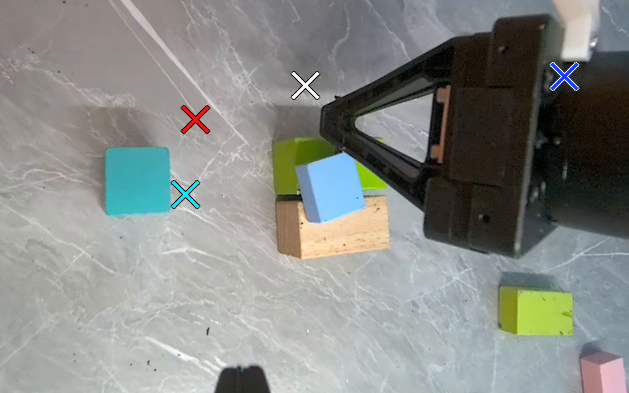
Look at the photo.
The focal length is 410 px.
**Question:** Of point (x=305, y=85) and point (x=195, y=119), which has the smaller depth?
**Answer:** point (x=195, y=119)

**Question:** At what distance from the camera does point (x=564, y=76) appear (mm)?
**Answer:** about 147 mm

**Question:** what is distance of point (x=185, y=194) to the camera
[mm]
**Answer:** about 224 mm

